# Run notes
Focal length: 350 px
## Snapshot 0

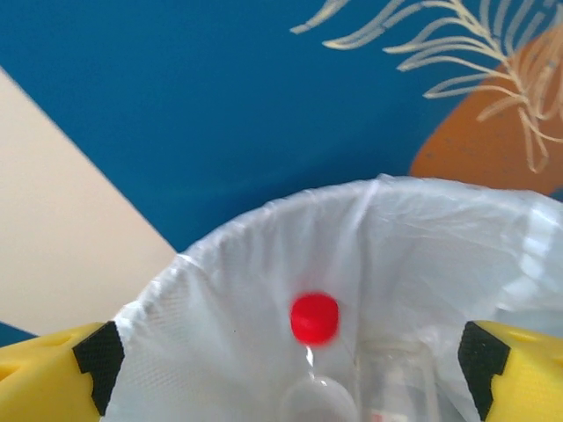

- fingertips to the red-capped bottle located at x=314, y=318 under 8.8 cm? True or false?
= False
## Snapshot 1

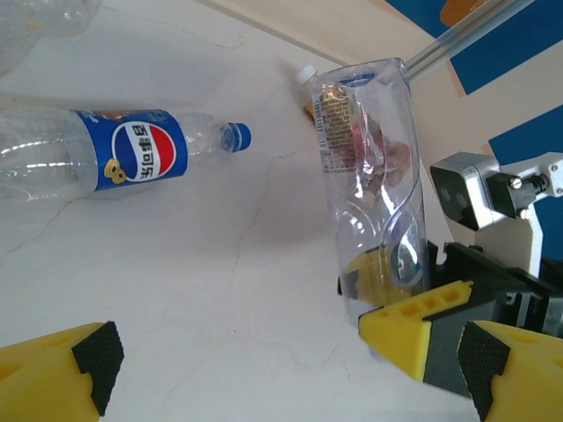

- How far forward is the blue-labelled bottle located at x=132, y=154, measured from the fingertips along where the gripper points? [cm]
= 18.3
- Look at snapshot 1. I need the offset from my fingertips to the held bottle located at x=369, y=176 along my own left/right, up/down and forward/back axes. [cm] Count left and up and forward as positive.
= -4.6, +0.7, +11.0
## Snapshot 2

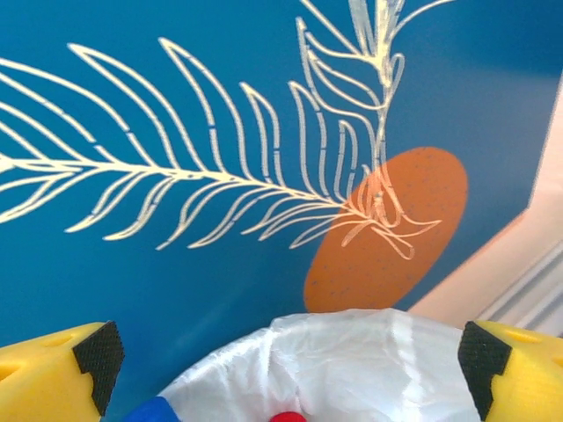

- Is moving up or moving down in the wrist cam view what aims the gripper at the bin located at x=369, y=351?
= down
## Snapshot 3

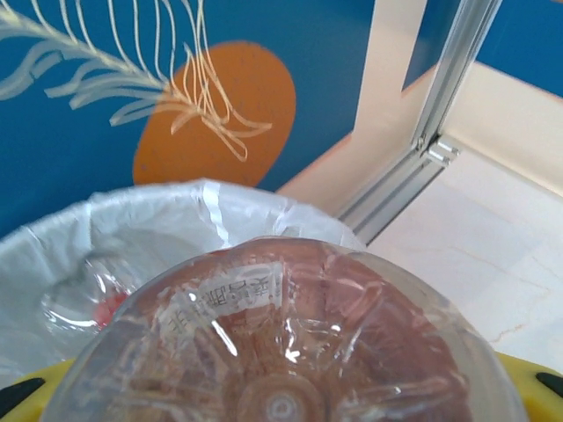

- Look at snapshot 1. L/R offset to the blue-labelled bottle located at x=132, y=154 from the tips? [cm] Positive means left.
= +11.6
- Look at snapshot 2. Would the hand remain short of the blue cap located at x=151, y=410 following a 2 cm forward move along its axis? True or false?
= True
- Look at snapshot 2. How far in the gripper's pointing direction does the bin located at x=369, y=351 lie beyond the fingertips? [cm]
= 6.7
